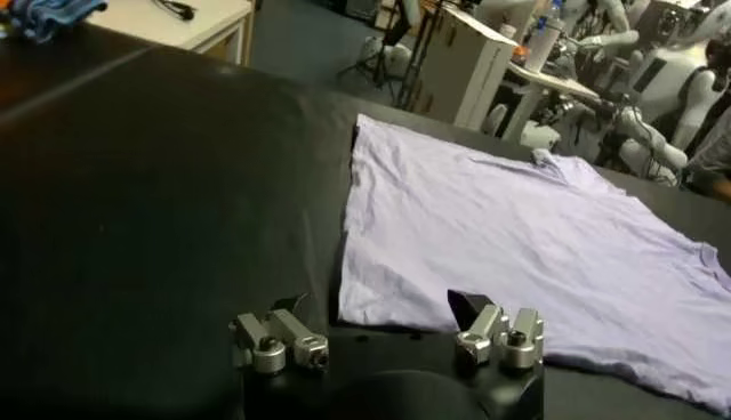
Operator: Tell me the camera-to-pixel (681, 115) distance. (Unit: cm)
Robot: 176cm.
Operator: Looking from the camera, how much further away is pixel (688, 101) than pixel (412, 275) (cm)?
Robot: 137cm.
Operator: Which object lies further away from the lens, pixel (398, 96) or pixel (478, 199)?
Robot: Pixel (398, 96).
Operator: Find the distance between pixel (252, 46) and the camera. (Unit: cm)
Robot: 343cm.
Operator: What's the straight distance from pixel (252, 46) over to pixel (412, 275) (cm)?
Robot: 364cm.
